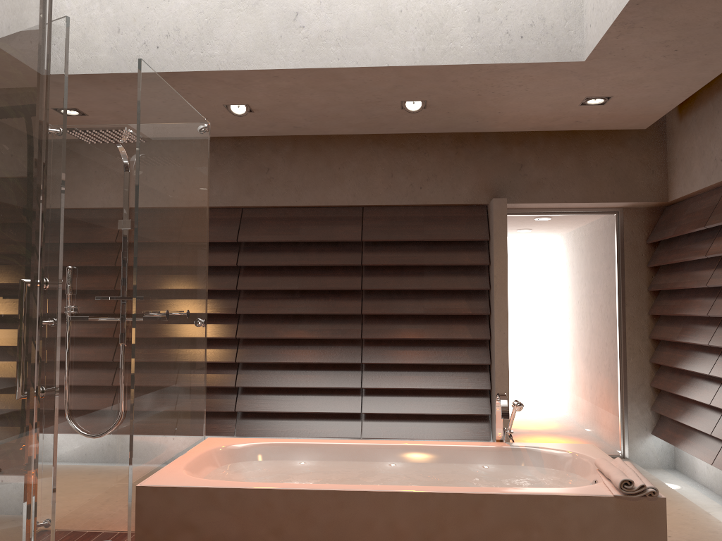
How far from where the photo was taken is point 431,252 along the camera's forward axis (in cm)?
486

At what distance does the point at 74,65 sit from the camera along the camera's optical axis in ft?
11.5

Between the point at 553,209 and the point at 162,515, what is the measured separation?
383 cm

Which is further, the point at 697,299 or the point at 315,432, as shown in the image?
the point at 315,432

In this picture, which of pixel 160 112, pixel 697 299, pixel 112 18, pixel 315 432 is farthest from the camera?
pixel 315 432

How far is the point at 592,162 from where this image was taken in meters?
4.84

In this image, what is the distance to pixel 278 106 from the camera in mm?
4066

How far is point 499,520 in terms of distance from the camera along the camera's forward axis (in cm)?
233

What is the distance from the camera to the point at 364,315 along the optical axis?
16.1ft

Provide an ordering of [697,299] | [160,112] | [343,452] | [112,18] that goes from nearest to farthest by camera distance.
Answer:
[160,112] < [343,452] < [112,18] < [697,299]

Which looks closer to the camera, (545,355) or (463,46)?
(463,46)

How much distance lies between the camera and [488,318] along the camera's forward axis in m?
4.88

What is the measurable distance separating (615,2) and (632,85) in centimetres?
96

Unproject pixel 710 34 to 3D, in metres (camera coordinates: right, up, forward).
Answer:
(1.67, 1.13, 2.99)

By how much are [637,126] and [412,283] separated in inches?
78.1

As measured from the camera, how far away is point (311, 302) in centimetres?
489

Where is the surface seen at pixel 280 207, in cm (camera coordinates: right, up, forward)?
(-65, 51, 507)

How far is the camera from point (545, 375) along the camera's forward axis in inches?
199

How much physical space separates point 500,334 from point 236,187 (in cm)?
236

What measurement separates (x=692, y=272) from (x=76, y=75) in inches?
163

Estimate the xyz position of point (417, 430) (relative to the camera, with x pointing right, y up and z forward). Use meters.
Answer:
(0.43, -1.22, 4.77)

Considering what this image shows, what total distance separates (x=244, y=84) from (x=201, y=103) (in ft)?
1.60
